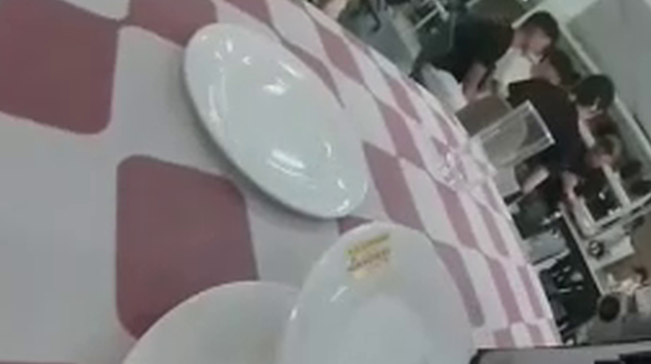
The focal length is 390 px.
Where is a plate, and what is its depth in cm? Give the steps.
Position in the image: (267, 109)
Endpoints: (193, 38), (358, 203)
Size in pixels = sqrt((358 - 193)**2 + (203 - 38)**2) = 233 px
True size ~ 15.1 cm
Distance from the camera = focal length * true size / size in pixels = 390 * 15.1 / 233 = 25.3 cm
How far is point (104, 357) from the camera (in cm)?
12.0
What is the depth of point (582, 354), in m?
0.159
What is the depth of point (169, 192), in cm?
17.2
